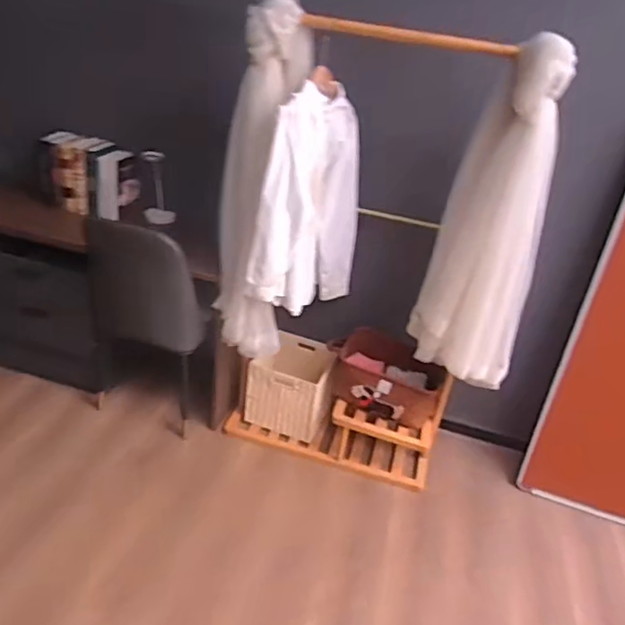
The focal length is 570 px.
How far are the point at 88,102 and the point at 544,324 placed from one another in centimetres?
194.0

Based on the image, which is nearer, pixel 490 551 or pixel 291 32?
pixel 291 32

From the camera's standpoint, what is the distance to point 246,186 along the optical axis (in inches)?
71.66

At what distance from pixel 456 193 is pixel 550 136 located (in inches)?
11.87

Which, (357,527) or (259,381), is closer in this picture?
(357,527)

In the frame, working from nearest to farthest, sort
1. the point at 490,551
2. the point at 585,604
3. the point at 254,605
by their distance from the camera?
1. the point at 254,605
2. the point at 585,604
3. the point at 490,551

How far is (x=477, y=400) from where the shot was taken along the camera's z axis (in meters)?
2.13

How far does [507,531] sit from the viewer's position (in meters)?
2.02

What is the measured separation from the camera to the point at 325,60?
1.79m

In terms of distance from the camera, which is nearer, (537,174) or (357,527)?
(537,174)

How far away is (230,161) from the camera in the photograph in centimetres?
182.1

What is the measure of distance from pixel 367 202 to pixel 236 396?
2.964 ft

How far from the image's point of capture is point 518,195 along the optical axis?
164.8 cm

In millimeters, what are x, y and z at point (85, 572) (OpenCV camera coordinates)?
(-672, 770, 1690)

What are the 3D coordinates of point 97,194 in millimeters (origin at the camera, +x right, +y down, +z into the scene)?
(-850, -467, 2227)

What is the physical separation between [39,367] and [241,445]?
0.94m

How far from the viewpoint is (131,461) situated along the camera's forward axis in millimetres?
2039

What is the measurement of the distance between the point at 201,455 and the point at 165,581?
488 millimetres

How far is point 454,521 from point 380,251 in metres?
1.01

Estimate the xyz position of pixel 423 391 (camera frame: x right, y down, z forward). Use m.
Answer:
(0.415, 0.295, 2.144)

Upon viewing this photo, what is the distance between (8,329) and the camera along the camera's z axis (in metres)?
2.34

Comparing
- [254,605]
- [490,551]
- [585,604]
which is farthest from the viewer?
[490,551]

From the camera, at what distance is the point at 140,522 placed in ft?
6.03
